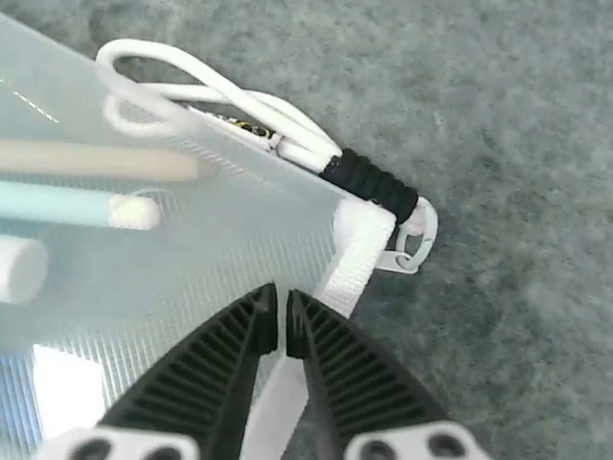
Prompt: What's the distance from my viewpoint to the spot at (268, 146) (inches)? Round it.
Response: 6 in

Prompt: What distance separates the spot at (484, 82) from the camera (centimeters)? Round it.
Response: 17 cm

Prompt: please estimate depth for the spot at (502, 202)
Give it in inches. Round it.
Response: 6 in

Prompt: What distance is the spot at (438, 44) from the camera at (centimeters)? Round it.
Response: 17 cm

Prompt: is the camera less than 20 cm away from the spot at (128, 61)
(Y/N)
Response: Y

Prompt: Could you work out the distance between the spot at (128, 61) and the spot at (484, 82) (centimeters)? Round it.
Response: 14 cm

